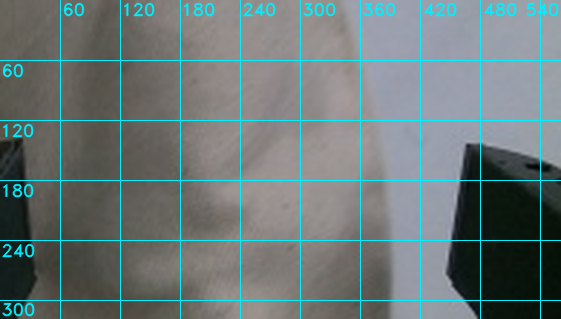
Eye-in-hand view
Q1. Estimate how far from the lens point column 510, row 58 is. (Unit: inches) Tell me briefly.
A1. About 8.4 inches.

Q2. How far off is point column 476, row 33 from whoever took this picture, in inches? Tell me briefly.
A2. About 8.2 inches.

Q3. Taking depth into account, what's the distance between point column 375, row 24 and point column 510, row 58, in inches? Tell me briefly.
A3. Close to 1.9 inches.

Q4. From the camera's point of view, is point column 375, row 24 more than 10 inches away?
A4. no

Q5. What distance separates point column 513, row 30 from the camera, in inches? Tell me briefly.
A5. 8.6 inches or so.

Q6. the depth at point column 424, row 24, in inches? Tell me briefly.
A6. Somewhere near 8.0 inches.

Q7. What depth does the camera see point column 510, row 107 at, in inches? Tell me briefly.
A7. 8.0 inches from the camera.

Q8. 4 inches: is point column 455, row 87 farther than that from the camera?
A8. yes

